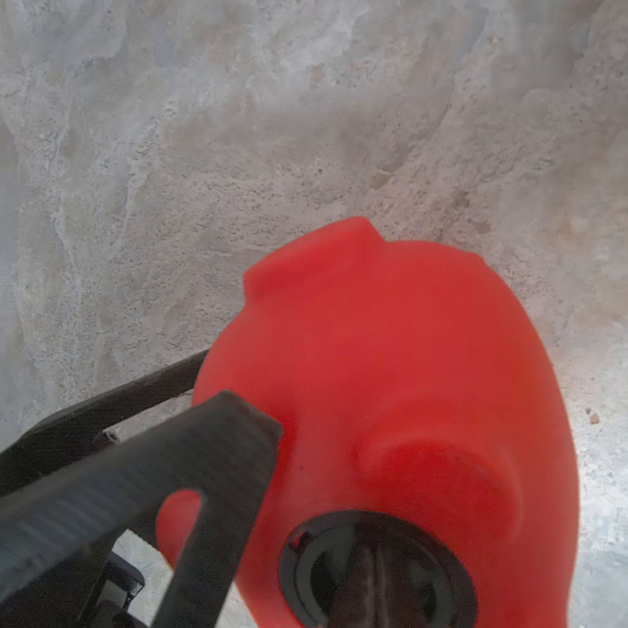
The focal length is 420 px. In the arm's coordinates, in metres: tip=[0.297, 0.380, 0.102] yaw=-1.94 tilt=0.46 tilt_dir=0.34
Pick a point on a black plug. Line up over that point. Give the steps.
Black plug: at (306, 569)
Where the gripper would land: (441, 419)
Gap right in the image ≈ -0.012 m
Gap up in the image ≈ 0.002 m
Image right, in the arm's axes = (cos(yaw), sin(yaw)) = (cos(-1.94), sin(-1.94)) = (-0.361, -0.933)
Image up, in the arm's axes = (-sin(yaw), cos(yaw)) = (0.933, -0.361)
Move = gap right × image right + gap up × image up = -0.012 × (-0.361, -0.933) + 0.002 × (0.933, -0.361) = (0.006, 0.010) m
Target = tip + move = (0.297, 0.380) + (0.006, 0.010) = (0.303, 0.390) m
Length of the move = √(0.006² + 0.010²) = 0.012 m
Lined up before moving (within 0.02 m)? 0.012 < 0.02, so yes
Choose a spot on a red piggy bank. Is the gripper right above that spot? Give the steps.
Red piggy bank: at (397, 376)
Where the gripper would land: (441, 419)
Gap right in the image ≈ 0.007 m (measured in the arm's xy plane; from this camera angle, the point appears left of the landing spot)
Gap up in the image ≈ 0.041 m
Image right, in the arm's axes = (cos(yaw), sin(yaw)) = (cos(-1.94), sin(-1.94)) = (-0.361, -0.933)
Image up, in the arm's axes = (-sin(yaw), cos(yaw)) = (0.933, -0.361)
Move = gap right × image right + gap up × image up = 0.007 × (-0.361, -0.933) + 0.041 × (0.933, -0.361) = (0.036, -0.021) m
Target = tip + move = (0.297, 0.380) + (0.036, -0.021) = (0.333, 0.359) m
Length of the move = √(0.036² + (-0.021)²) = 0.042 m
Lined up (within 0.02 m)? 0.042 ≥ 0.02, so no
